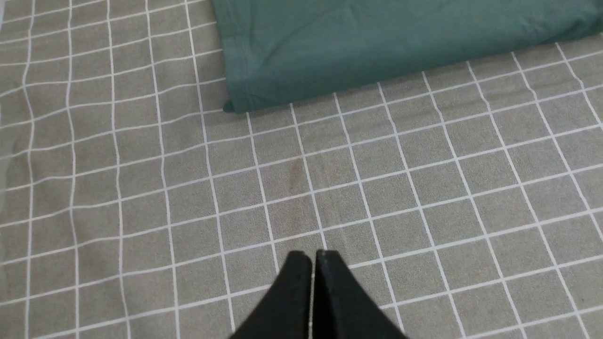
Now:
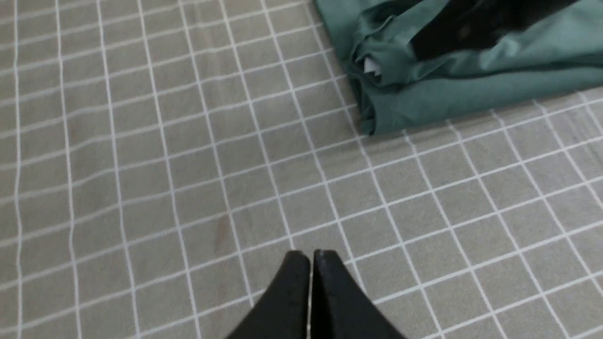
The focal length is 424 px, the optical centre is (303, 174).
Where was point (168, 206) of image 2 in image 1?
[248, 147]
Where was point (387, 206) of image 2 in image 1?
[457, 160]
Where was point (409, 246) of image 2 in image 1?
[477, 198]
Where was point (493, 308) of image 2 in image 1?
[557, 263]
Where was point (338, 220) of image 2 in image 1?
[407, 170]
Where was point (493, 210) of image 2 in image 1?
[566, 170]
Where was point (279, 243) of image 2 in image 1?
[349, 187]
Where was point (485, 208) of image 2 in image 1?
[558, 168]
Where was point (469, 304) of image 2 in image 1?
[533, 258]
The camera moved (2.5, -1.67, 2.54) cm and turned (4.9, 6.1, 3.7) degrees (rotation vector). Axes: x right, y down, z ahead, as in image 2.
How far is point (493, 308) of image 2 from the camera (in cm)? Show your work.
Same point in image 1: (557, 263)
Lens distortion: small
Corrected for the turn = (557, 263) rotated by (-4.9, -6.1, -3.7) degrees = (509, 281)
Disparity in y = 281 − 308 = -27 px
Pixels from centre = 281 − 174 = 107 px
Depth = (focal length × move down − pixels from centre × move ahead) / disparity = (424 × (-1.67) − 107 × 2.54) / (-27) = (-708.08 − 271.78) / (-27) = -979.86 / (-27) = 36.3 cm
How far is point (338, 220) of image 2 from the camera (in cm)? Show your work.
Same point in image 1: (407, 170)
Lens distortion: small
Corrected for the turn = (407, 170) rotated by (-4.9, -6.1, -3.7) degrees = (361, 201)
Disparity in x = 361 − 338 = 23 px
Pixels from centre = 361 − 303 = 58 px
Depth = (focal length × move right − pixels from centre × move ahead) / disparity = (424 × 2.5 − 58 × 2.54) / 23 = (1060 − 147.32) / 23 = 912.68 / 23 = 39.7 cm
